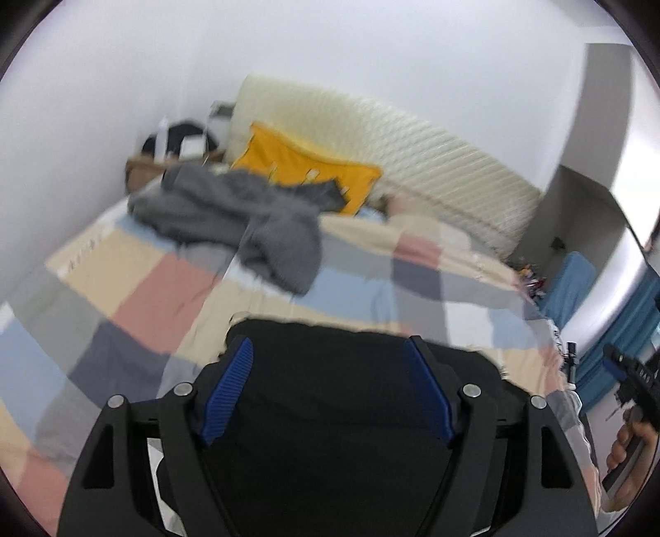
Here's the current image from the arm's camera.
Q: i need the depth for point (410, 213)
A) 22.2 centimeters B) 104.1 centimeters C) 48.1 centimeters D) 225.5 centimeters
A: B
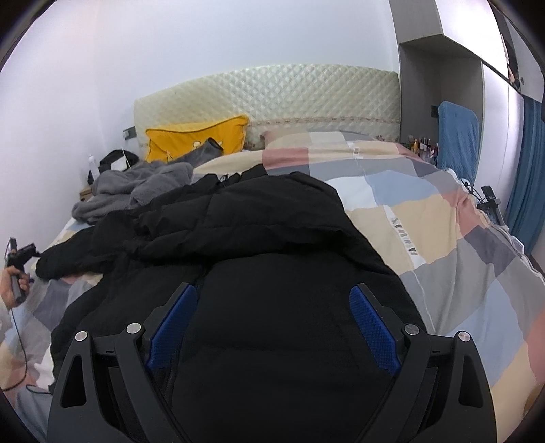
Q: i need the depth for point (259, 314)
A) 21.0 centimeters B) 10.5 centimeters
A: A
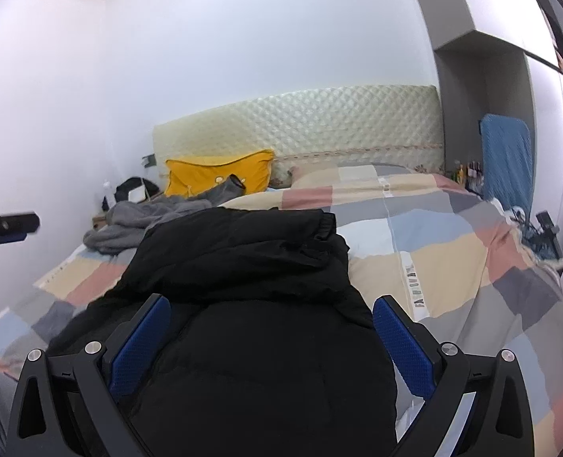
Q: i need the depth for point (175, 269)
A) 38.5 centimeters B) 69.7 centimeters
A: A
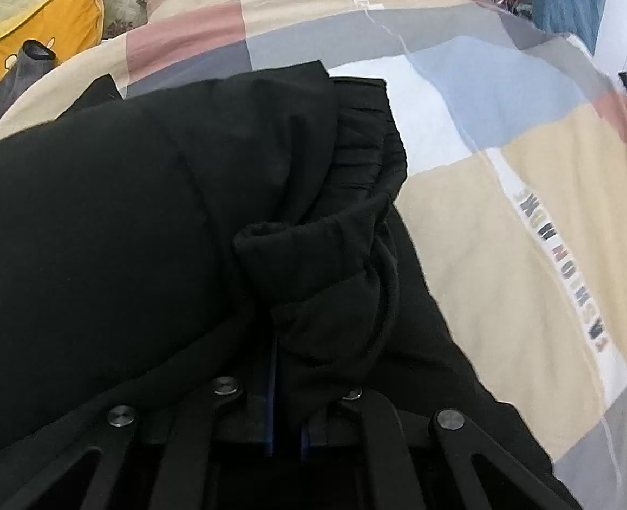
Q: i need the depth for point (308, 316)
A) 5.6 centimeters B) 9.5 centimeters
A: B
